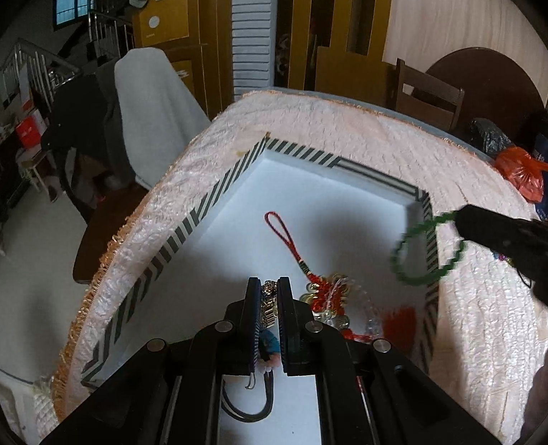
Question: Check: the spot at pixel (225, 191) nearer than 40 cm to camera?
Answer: Yes.

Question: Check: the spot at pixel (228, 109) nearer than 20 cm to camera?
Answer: No.

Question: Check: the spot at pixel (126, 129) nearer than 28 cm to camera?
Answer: No.

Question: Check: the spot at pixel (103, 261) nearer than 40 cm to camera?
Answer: Yes.

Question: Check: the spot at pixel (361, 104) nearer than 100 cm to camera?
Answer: Yes.

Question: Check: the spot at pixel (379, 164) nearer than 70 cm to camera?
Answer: Yes.

